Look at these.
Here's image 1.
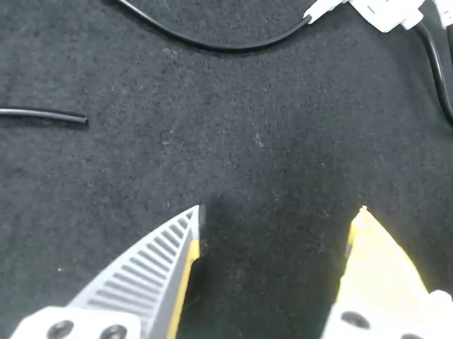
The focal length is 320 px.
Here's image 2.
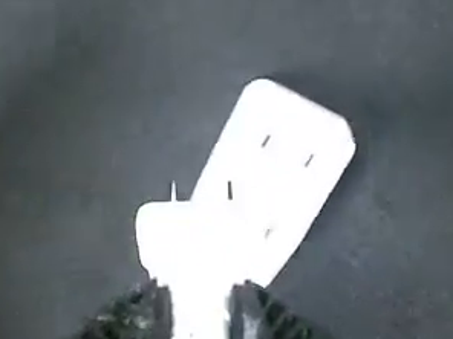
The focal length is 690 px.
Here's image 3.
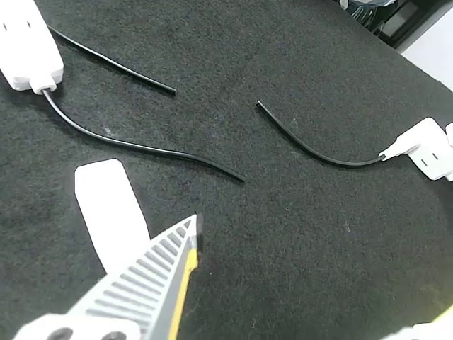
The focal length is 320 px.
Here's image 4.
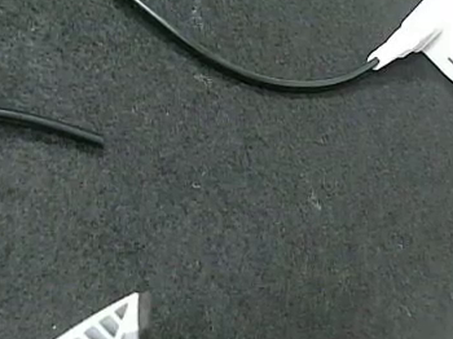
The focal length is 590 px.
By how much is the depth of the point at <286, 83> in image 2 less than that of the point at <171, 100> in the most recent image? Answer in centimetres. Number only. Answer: 3.0
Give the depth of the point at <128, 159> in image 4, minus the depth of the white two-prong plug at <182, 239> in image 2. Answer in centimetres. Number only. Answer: 5.6
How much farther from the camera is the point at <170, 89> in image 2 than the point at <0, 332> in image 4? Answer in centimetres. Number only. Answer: 3.6
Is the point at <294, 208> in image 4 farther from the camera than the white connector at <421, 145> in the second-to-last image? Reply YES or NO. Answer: NO
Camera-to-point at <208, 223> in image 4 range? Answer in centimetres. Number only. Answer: 19.8
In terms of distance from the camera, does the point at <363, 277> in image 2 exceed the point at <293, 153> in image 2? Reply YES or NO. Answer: YES
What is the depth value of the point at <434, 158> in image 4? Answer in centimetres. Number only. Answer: 26.3
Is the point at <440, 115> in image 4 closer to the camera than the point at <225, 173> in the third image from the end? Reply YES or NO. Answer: NO
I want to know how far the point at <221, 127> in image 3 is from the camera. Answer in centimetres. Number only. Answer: 21.9
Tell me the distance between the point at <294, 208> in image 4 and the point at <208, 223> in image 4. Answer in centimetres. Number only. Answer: 3.6
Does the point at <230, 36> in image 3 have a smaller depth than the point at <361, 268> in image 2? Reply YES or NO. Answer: NO
